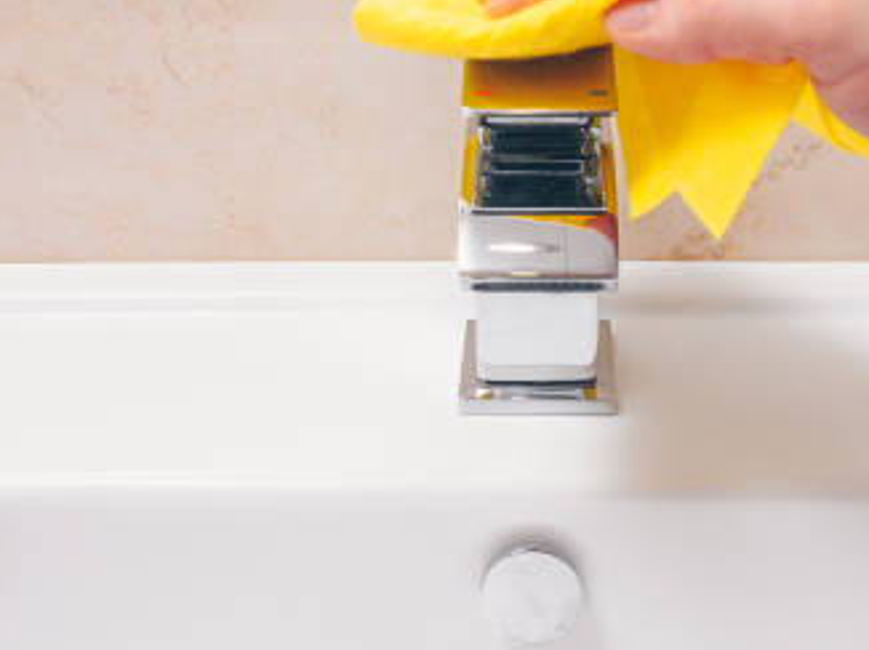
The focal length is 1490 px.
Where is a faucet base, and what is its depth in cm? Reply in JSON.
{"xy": [539, 390], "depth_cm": 51.3}
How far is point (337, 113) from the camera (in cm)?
55.8
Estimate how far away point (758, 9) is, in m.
0.403
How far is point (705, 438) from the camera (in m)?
0.500
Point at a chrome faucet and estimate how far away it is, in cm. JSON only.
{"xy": [539, 233], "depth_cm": 46.7}
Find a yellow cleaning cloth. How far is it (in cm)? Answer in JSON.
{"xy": [654, 94], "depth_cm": 44.4}
